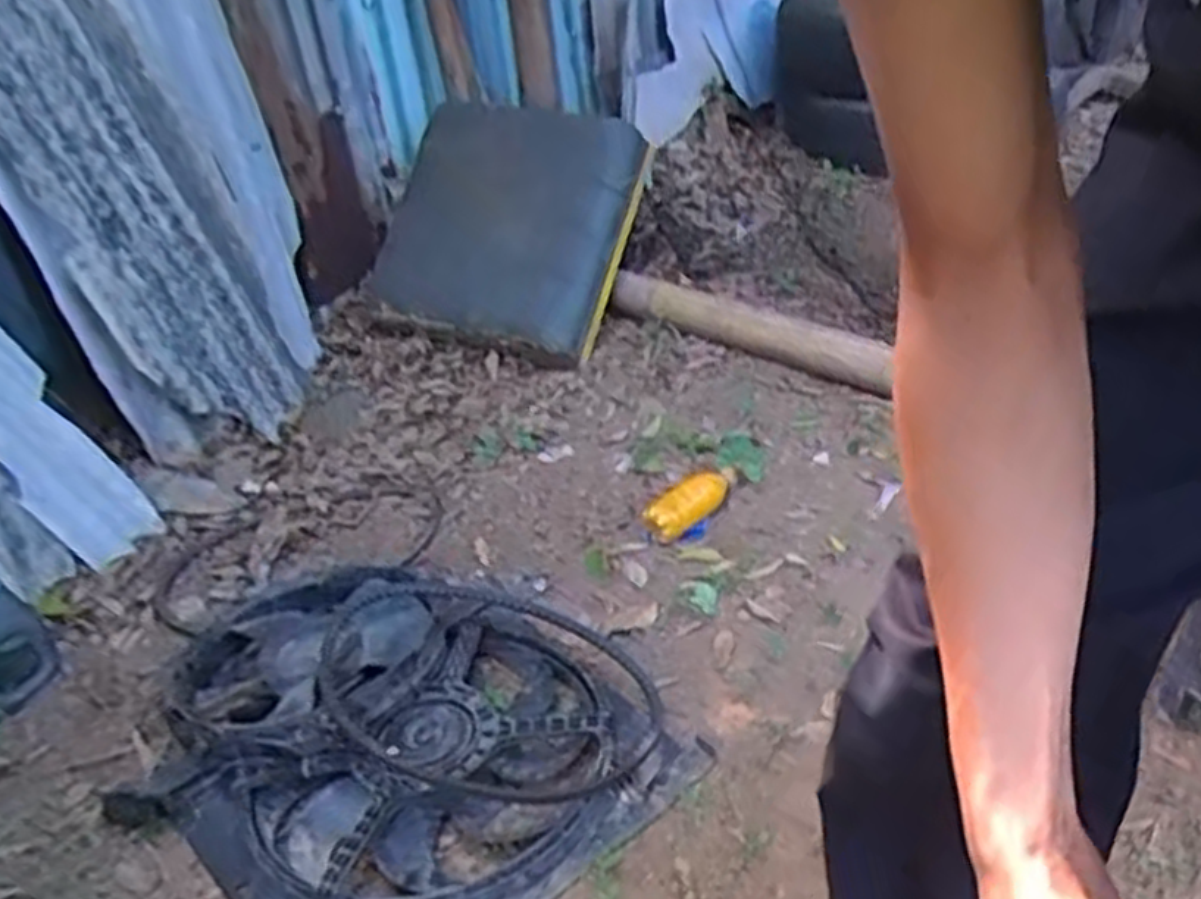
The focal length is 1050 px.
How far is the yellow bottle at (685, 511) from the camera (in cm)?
153.0
